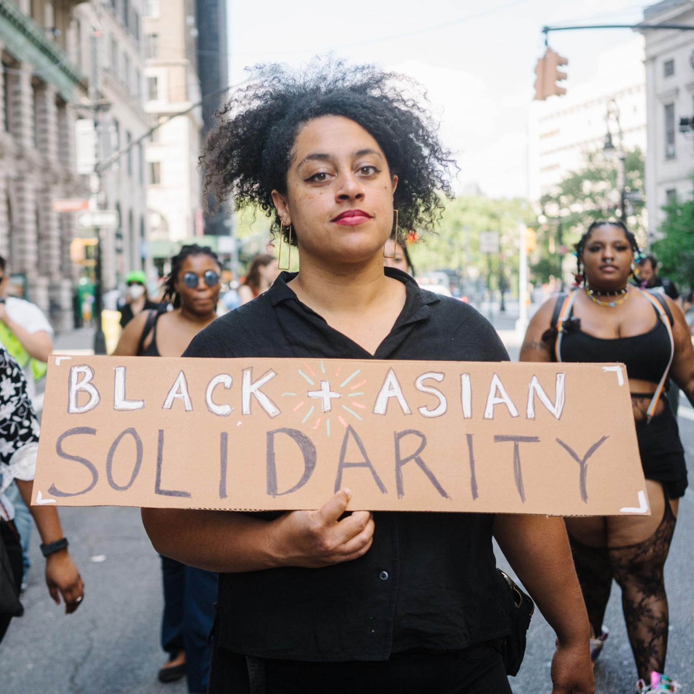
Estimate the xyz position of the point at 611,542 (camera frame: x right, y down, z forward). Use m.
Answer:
(1.11, 0.82, 3.76)

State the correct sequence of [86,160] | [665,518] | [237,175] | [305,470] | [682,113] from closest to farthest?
[305,470], [237,175], [665,518], [86,160], [682,113]

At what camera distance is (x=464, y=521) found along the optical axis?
2039mm

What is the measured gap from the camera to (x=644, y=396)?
12.7ft

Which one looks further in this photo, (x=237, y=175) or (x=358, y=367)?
(x=237, y=175)

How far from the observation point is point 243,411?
2014mm

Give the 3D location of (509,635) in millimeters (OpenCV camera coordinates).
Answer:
(379, 673, 2098)

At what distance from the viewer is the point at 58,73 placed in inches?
1324

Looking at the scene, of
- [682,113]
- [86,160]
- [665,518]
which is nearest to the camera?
[665,518]

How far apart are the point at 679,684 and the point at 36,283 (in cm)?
2879

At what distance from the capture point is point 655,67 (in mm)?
46781

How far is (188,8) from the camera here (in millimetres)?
75438

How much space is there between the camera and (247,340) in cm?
210

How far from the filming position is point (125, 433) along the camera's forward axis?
2.01 meters

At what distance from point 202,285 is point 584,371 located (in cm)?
291

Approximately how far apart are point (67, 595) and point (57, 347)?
22866 millimetres

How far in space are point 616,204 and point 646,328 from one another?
957 inches

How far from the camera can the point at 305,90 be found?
2.42 meters

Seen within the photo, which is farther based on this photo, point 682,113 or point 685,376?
point 682,113

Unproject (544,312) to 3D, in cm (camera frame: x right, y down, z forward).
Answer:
(91, -16, 414)

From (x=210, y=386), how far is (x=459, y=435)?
574 mm

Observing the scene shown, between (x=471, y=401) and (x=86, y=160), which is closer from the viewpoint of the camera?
(x=471, y=401)

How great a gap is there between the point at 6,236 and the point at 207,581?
2627cm
